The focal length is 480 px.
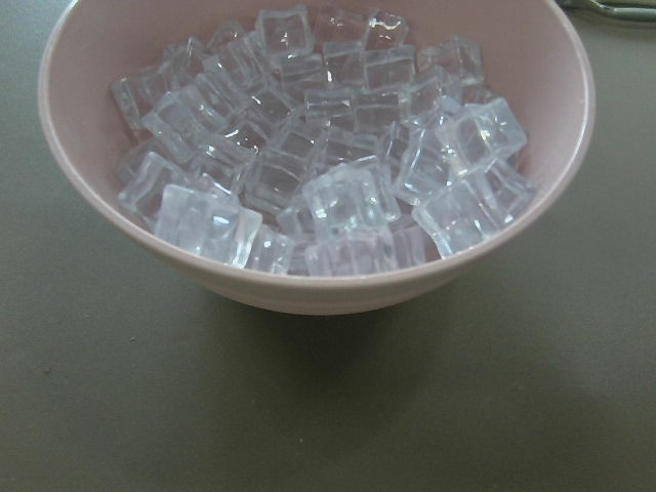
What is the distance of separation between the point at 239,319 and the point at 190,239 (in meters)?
0.088

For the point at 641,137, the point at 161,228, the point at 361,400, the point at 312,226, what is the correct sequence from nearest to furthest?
the point at 161,228, the point at 312,226, the point at 361,400, the point at 641,137

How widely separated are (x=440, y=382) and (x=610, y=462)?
0.249 ft

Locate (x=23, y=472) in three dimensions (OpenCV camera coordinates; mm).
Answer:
(-122, 90, 190)

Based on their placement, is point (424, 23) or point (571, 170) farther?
point (424, 23)

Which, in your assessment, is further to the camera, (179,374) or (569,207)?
(569,207)

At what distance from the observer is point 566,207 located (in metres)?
0.263

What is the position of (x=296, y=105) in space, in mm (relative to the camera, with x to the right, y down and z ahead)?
(-15, -69, 228)

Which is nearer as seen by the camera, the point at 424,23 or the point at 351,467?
the point at 351,467

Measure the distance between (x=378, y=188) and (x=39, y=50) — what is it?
0.272m

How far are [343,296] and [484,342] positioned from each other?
0.115m

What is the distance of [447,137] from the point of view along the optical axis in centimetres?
18.4

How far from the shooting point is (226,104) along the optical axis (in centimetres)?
21.2

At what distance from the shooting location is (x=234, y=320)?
0.224 metres

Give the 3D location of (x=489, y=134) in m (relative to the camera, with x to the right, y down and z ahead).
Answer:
(0.060, -0.043, 0.178)

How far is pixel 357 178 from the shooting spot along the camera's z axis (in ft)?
0.568

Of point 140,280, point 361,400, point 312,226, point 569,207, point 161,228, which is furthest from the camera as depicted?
point 569,207

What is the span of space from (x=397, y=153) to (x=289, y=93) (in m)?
0.061

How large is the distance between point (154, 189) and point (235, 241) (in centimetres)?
5.2

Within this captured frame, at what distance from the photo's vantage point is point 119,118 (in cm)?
20.7

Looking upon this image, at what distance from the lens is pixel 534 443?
202 mm

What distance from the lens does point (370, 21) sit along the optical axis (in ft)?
0.804

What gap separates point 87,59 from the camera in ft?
0.613
